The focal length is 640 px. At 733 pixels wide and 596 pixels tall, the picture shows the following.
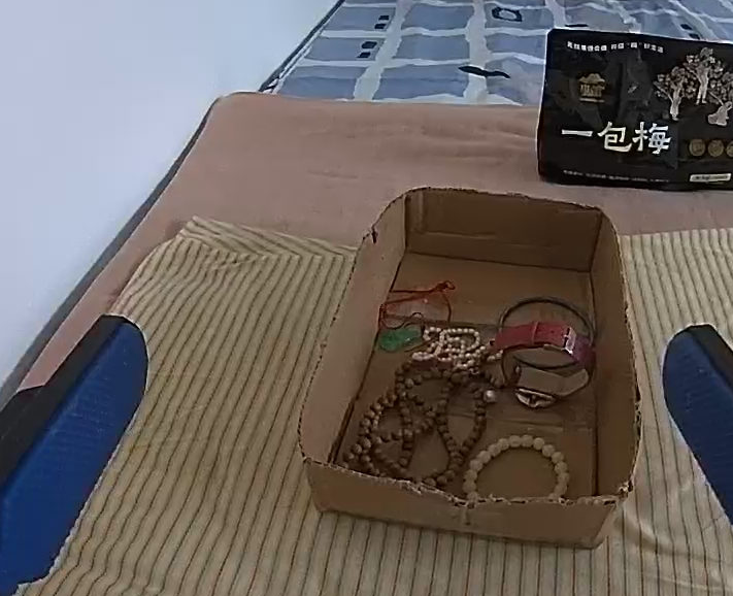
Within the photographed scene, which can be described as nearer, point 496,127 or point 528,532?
point 528,532

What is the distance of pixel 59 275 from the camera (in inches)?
19.87

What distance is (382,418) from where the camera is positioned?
39.7 centimetres

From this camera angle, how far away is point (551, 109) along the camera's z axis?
0.567 meters

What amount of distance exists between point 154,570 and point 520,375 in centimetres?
25.1

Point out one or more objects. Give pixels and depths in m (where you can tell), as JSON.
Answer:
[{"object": "black snack bag", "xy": [655, 121], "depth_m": 0.553}, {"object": "cream bead bracelet", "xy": [521, 468]}, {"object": "shallow cardboard box", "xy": [617, 322], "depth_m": 0.393}, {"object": "yellow striped cloth", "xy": [211, 322], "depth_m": 0.473}, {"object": "brown bead necklace", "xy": [412, 425]}, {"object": "red-strap watch", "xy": [546, 337], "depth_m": 0.370}]

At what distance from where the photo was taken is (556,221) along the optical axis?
477 mm

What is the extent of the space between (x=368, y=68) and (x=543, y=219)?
529 mm

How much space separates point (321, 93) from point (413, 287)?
448mm

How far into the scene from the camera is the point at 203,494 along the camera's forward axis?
0.371m

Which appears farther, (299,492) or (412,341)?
(412,341)

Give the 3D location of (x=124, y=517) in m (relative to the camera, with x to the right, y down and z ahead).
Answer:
(-0.145, 0.140, 0.355)

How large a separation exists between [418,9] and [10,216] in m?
0.931

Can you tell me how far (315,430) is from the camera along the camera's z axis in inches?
13.85

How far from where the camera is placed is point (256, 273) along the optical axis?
51.5 cm

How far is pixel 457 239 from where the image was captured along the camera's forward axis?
509mm

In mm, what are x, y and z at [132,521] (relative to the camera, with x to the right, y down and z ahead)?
(-139, 141, 353)

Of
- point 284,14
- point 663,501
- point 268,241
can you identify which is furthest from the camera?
point 284,14
